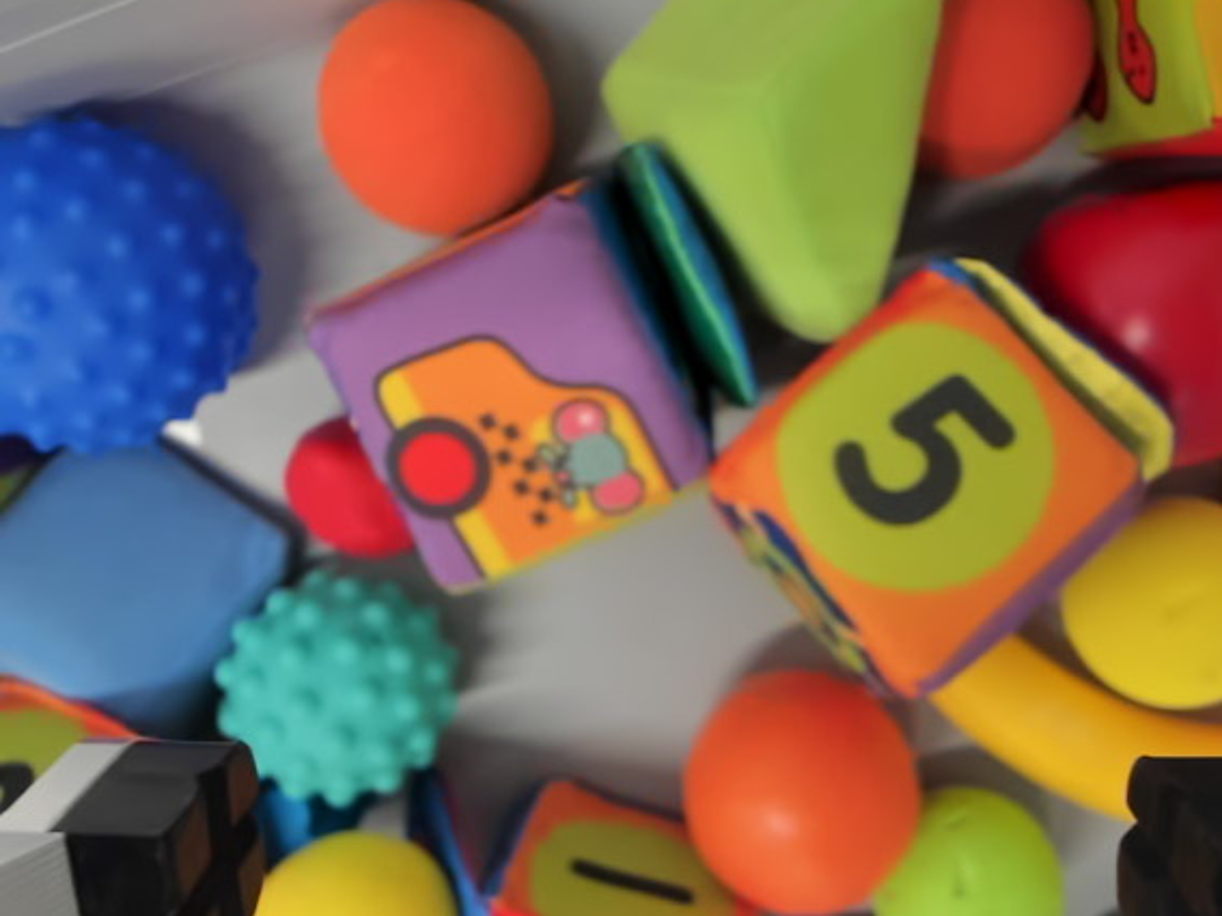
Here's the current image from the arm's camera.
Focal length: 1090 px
lens-to-blue bumpy ball at (126,266) distance (inches) = 10
camera range to the teal bumpy ball at (337,679) (inches) = 12
Distance (the teal bumpy ball at (337,679), the orange ball at (434,89)) (inches) = 6
the orange ball at (434,89) camera distance (inches) = 10
